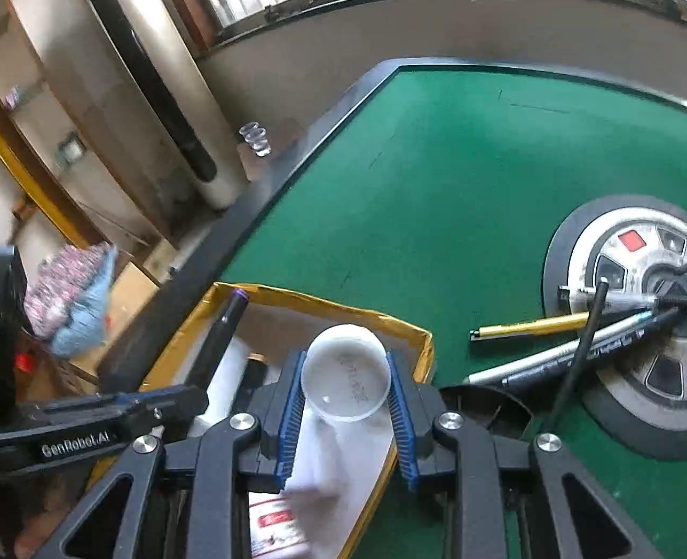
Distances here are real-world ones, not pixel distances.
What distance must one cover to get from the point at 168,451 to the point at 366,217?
261mm

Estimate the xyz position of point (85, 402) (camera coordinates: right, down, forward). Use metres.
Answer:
(-0.152, 0.074, 0.138)

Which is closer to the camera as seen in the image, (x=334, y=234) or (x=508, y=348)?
(x=508, y=348)

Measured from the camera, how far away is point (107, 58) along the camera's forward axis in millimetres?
1018

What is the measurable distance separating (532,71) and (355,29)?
0.914 metres

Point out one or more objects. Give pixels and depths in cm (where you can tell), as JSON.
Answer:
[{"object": "white bottle", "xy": [347, 379], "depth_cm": 10.5}, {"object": "round hub", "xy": [633, 393]}, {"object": "marker", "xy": [223, 335], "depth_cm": 19.6}, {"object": "red-labelled container", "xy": [276, 533], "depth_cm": 13.2}, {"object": "green table", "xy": [455, 180], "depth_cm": 29.2}, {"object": "black cable", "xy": [584, 340]}]

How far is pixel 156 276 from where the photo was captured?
1.621 metres

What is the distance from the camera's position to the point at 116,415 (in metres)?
0.098

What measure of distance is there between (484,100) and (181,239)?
6.151ft

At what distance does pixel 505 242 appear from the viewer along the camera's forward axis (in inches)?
9.21

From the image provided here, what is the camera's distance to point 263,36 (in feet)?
3.785

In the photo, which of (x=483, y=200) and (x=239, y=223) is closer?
(x=483, y=200)

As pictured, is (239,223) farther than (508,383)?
Yes

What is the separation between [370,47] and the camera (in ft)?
3.406

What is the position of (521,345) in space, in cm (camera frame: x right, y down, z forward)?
(11.4, 4.3, 18.5)

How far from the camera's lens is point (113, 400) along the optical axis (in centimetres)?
15.5

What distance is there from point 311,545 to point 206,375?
116 millimetres

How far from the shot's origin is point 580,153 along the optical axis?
0.261 meters
